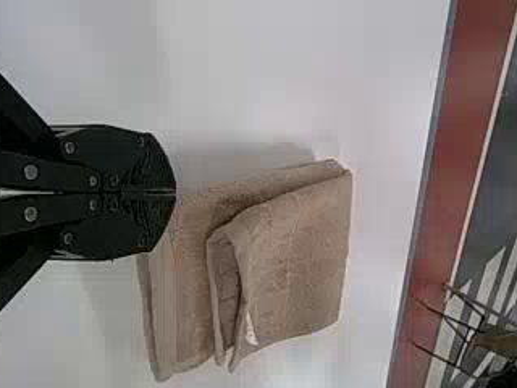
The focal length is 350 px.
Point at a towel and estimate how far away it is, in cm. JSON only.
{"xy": [241, 272], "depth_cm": 27.9}
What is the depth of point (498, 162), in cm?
320.8
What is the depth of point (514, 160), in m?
3.49
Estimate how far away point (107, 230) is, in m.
0.14
